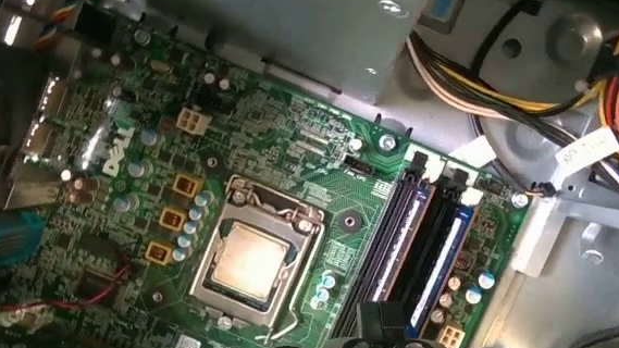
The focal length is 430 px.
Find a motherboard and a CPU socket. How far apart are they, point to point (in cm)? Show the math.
Motherboard: at (228, 211), depth ≈ 21.2 cm
CPU socket: at (268, 235), depth ≈ 21.3 cm
Gap across the image ≈ 2.3 cm
Depth gap = 21.3 − 21.2 = 0.1 cm
Total distance = √(gap across the image² + depth gap²) = √(2.3² + 0.1²) = 2.3 cm
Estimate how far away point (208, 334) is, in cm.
22.1
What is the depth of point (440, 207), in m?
0.201
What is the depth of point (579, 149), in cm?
18.9
